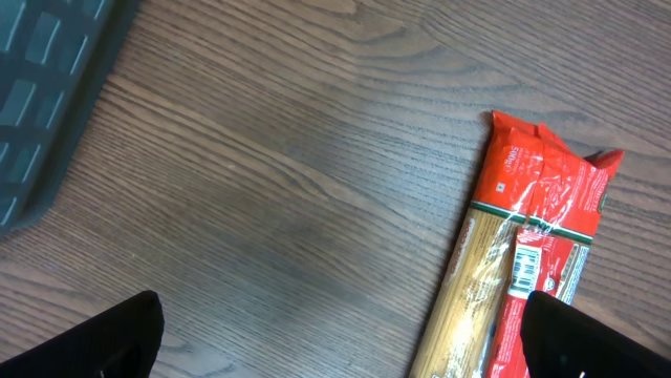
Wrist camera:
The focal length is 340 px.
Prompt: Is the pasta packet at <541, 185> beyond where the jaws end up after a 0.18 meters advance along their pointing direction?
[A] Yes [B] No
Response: [B]

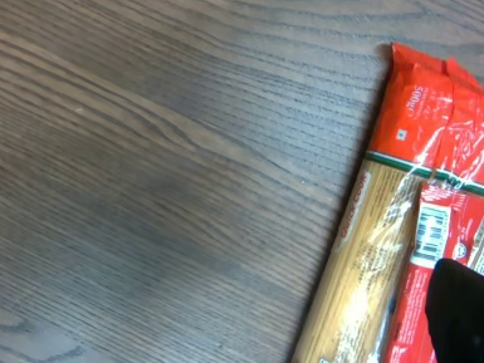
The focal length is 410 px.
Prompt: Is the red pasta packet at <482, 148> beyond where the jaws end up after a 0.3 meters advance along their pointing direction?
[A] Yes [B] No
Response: [B]

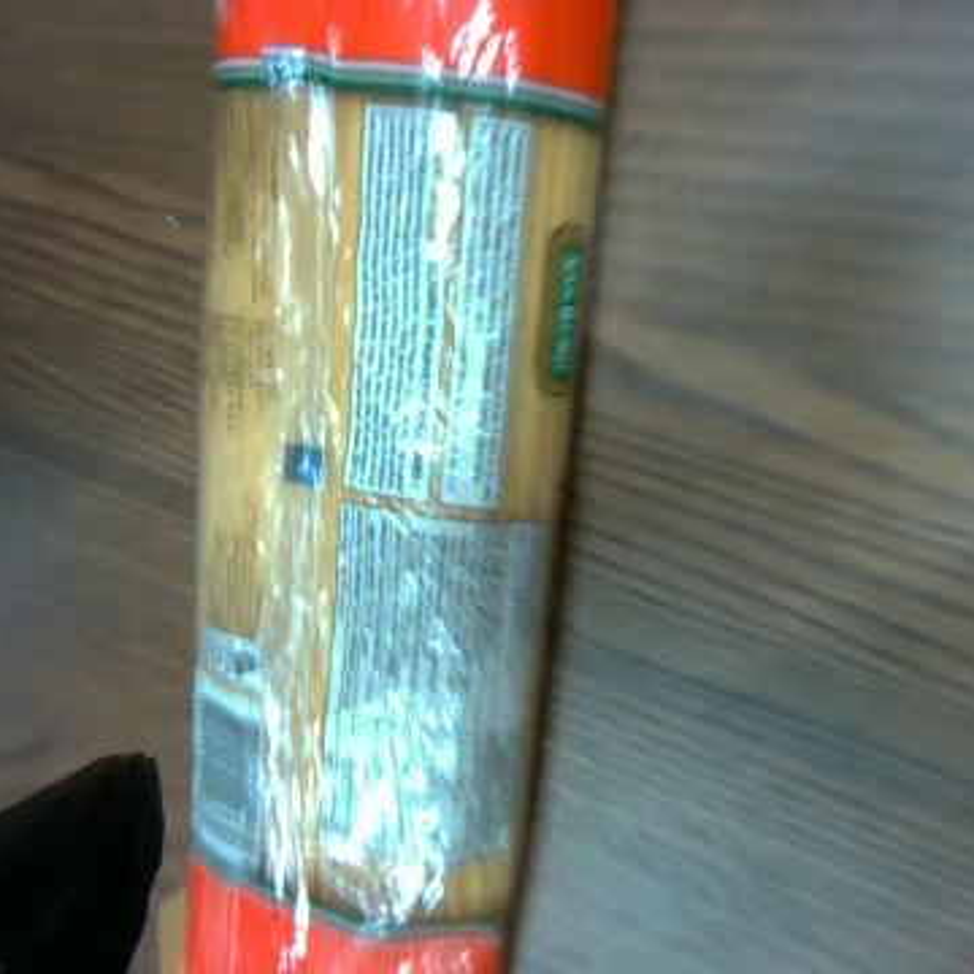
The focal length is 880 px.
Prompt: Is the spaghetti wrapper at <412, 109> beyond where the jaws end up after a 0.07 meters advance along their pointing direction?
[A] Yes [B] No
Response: [A]

